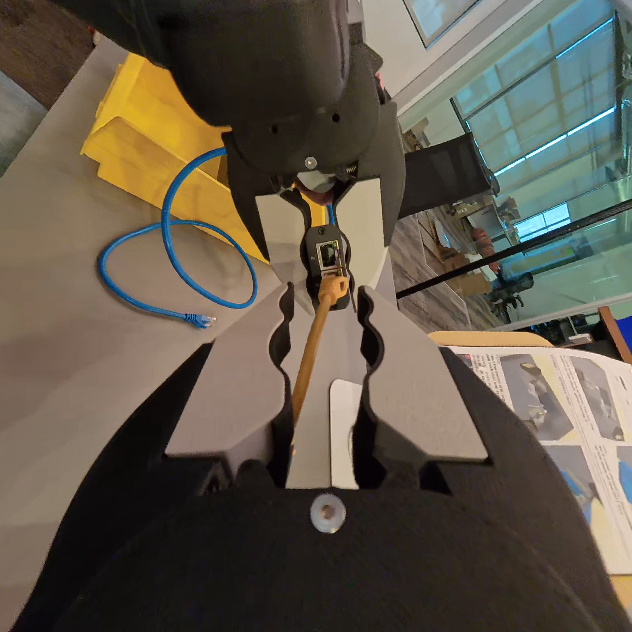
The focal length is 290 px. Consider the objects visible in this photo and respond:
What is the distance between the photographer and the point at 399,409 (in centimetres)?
7.2

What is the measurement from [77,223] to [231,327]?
0.318 meters

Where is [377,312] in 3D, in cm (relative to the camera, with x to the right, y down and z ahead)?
(2.4, -0.1, 11.0)

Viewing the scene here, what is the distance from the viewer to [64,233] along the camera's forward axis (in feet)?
0.980

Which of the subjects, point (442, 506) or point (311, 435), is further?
point (311, 435)

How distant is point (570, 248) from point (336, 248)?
619.1 cm

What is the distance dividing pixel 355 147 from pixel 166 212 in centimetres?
20.7

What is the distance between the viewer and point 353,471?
483 millimetres

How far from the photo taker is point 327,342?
55.1cm

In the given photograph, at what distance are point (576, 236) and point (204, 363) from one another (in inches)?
251.97

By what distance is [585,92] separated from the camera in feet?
14.741

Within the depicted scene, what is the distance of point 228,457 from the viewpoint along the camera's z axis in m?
0.064

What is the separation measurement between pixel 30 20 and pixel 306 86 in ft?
5.512

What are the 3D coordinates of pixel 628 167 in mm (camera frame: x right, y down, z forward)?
(4927, -2349, 4350)

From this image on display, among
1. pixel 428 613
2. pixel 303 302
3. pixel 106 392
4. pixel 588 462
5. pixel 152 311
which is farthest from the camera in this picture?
pixel 588 462

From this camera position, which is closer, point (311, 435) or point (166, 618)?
point (166, 618)

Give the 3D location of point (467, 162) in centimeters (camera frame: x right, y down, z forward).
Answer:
(65.9, -66.7, 122.4)

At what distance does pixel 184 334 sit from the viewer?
0.356 metres

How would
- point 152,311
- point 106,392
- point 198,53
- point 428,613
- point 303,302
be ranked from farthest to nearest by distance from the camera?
point 152,311 > point 106,392 > point 303,302 > point 198,53 > point 428,613

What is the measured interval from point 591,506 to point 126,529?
536 mm

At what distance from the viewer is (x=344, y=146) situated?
14.2 cm

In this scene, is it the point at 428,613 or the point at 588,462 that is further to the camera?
the point at 588,462

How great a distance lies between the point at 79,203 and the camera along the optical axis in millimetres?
318
